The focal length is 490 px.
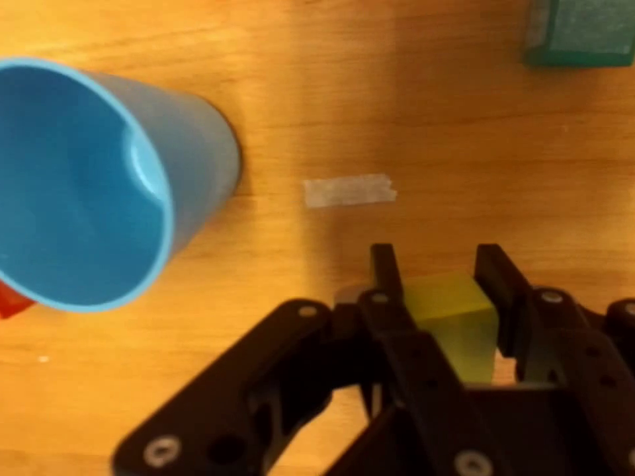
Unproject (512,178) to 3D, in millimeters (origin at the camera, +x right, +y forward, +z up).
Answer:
(83, 201, 25)

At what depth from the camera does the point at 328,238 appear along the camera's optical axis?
0.750ft

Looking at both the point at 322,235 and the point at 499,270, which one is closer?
the point at 499,270

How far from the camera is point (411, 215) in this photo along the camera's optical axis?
216mm

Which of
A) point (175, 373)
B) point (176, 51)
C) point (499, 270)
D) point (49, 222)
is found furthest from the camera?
point (175, 373)

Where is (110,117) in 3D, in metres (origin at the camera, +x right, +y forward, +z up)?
(-0.088, 0.215, 0.052)

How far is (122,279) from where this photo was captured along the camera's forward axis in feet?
0.596

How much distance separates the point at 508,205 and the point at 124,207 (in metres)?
0.171

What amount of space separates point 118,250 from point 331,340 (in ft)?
0.394

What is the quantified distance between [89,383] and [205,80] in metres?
0.187

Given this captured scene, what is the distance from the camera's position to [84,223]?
0.673ft

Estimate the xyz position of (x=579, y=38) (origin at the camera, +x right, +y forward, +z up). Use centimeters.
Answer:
(8.1, 14.4, 6.2)

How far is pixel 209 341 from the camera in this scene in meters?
0.262

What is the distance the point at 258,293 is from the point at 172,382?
0.257ft

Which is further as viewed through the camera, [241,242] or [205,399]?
[241,242]

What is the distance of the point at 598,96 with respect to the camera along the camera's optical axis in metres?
0.184

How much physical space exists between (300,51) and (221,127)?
0.046 meters

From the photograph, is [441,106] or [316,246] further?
[316,246]

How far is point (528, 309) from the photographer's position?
12.3 cm

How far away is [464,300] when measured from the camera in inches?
5.65

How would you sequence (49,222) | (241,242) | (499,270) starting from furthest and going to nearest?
(241,242), (49,222), (499,270)

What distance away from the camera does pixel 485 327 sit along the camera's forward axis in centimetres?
14.0

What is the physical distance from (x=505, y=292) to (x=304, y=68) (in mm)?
128
